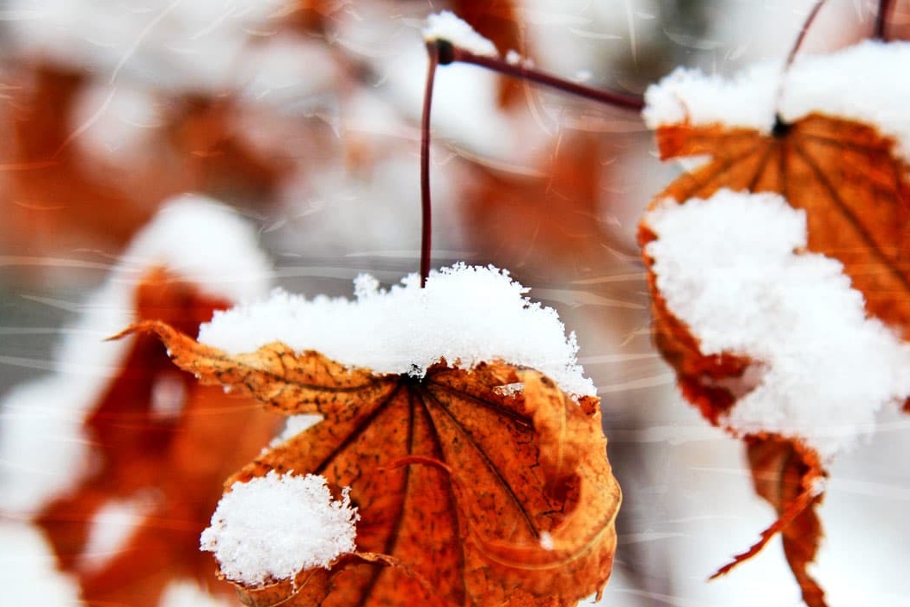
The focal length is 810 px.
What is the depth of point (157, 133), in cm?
11.6
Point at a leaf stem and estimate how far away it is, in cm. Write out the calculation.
Pixel: (425, 171)
Endpoints: (421, 287), (430, 41)
Span in pixels = √((430 - 421)² + (287 - 41)²) = 246 px
Physical span ≈ 2.7 cm
Distance from the camera = focal length · physical span / span in pixels = 810 · 2.7 / 246 = 8.9 cm
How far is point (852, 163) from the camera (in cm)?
9.0
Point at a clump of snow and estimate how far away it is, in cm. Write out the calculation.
Pixel: (412, 326)
Endpoints: (205, 324), (574, 335)
Span in pixels = √((574 - 205)² + (335 - 324)²) = 369 px
Physical span ≈ 3.6 cm
Distance from the camera = focal length · physical span / span in pixels = 810 · 3.6 / 369 = 7.9 cm
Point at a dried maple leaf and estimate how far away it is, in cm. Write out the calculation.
Pixel: (850, 220)
Endpoints: (808, 605), (833, 55)
Span in pixels = √((833 - 808)² + (605 - 55)²) = 551 px
Physical span ≈ 6.2 cm
Distance from the camera = focal length · physical span / span in pixels = 810 · 6.2 / 551 = 9.1 cm
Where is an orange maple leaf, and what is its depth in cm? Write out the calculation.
Pixel: (845, 230)
Endpoints: (808, 606), (903, 44)
Span in pixels = √((903 - 808)² + (606 - 44)²) = 570 px
Physical span ≈ 6.3 cm
Distance from the camera = focal length · physical span / span in pixels = 810 · 6.3 / 570 = 9.0 cm
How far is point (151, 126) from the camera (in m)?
0.116
